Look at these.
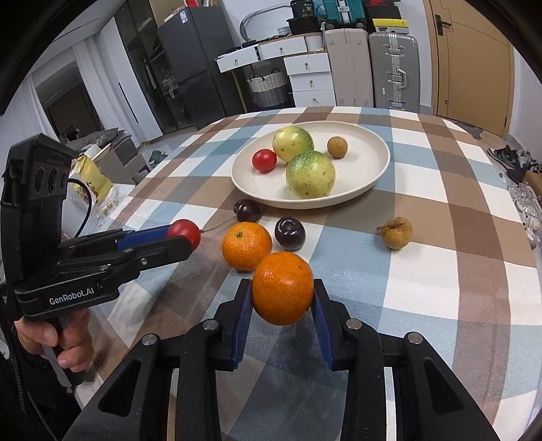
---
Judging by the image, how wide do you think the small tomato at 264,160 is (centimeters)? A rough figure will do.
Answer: About 3 centimetres across.
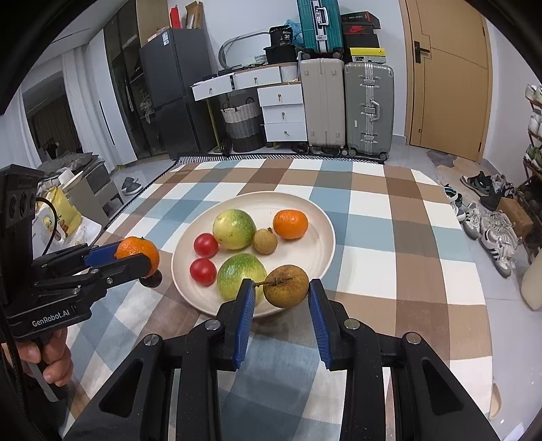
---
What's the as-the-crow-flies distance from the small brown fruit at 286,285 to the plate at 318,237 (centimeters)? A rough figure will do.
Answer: approx 15 centimetres
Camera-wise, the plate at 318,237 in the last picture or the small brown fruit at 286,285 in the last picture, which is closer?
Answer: The small brown fruit is closer.
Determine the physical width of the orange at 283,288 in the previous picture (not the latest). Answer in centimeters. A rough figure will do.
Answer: Somewhere near 3 centimetres.
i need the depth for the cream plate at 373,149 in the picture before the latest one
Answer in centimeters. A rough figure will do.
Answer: Looks like 24 centimetres.
